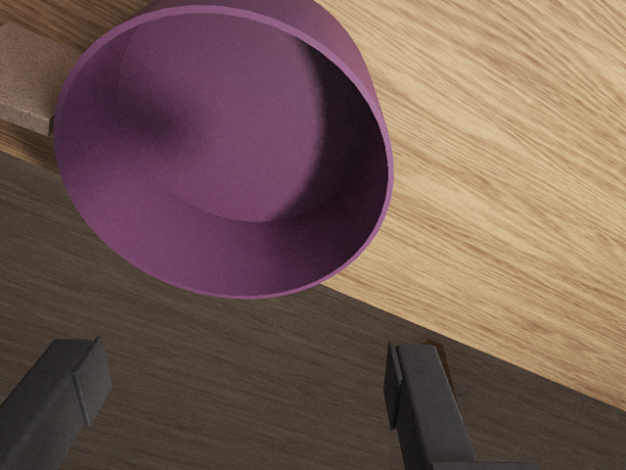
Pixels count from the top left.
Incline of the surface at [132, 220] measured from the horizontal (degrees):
88
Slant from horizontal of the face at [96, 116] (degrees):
88
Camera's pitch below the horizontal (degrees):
51
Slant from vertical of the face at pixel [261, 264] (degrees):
2
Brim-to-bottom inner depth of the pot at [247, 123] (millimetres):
72
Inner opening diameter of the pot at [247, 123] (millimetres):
162
